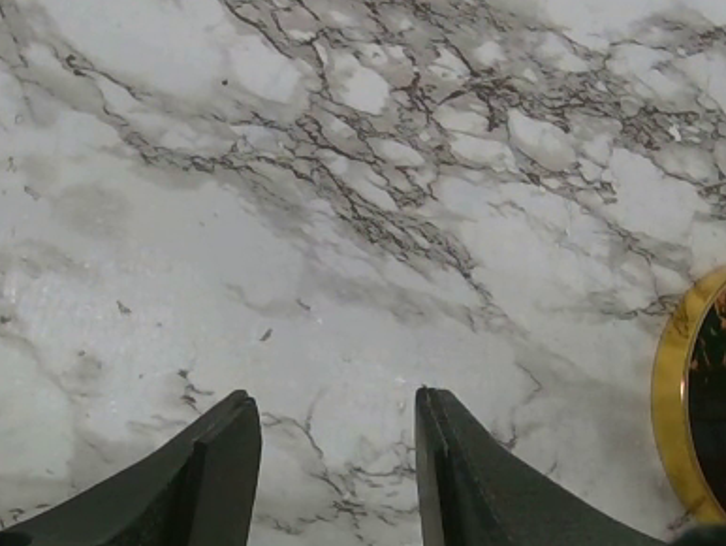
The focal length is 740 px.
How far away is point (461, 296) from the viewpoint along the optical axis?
1.067 ft

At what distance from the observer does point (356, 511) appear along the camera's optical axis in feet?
0.961

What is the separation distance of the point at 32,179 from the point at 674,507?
1.035 ft

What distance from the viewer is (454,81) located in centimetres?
34.4

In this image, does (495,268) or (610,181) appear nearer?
(495,268)

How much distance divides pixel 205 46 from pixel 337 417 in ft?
0.527

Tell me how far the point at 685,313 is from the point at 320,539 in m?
0.205

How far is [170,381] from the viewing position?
0.278 metres

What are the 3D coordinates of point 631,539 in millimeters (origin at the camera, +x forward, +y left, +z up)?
(74, -28, -27)

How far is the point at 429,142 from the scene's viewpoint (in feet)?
1.095

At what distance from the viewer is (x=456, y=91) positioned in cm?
34.3

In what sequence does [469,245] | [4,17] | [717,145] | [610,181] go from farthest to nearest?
[717,145] → [610,181] → [469,245] → [4,17]

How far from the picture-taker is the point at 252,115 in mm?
308

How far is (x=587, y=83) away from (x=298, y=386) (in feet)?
0.689

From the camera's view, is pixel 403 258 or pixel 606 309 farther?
pixel 606 309

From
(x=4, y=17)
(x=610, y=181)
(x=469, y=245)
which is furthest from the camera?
(x=610, y=181)

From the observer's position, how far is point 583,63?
37.2 centimetres

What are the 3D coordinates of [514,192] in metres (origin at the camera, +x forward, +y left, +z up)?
(0.344, -0.070, 0.037)

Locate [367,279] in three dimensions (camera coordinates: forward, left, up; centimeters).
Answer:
(31.2, -0.2, -0.3)

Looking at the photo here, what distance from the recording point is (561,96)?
363 millimetres

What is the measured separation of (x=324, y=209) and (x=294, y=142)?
31 mm

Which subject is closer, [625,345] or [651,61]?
[625,345]

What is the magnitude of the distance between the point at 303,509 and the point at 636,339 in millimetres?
180
